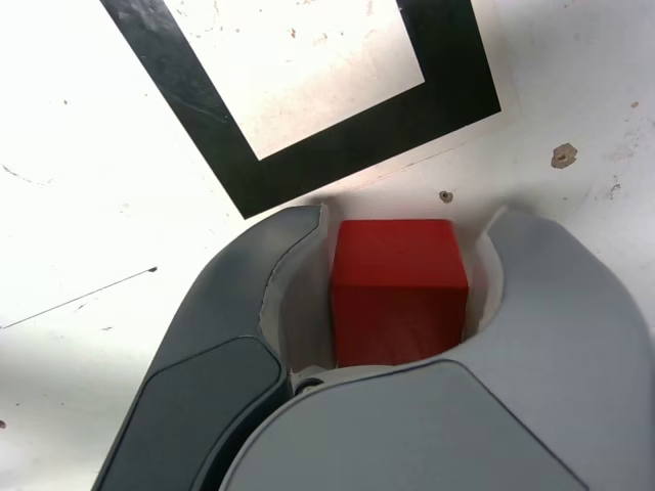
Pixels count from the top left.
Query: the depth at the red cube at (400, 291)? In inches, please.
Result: The distance between the lens and the red cube at (400, 291) is 4.5 in.
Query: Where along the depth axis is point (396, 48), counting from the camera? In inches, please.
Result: Looking through the camera, point (396, 48) is about 4.6 in away.
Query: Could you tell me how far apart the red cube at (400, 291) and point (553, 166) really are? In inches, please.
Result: Between the red cube at (400, 291) and point (553, 166), the distance is 2.7 in.
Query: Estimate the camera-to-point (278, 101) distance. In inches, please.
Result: Point (278, 101) appears at a camera distance of 5.1 in.
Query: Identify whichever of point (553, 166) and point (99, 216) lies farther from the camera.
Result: Between point (99, 216) and point (553, 166), the one that lies farther from the camera is point (99, 216).
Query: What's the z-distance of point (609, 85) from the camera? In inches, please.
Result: The distance from the camera to point (609, 85) is 4.6 in.
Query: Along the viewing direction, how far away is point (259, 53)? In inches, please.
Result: The camera sees point (259, 53) at a depth of 4.8 in.
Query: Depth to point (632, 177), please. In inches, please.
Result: From where the picture was taken, point (632, 177) is about 5.1 in away.
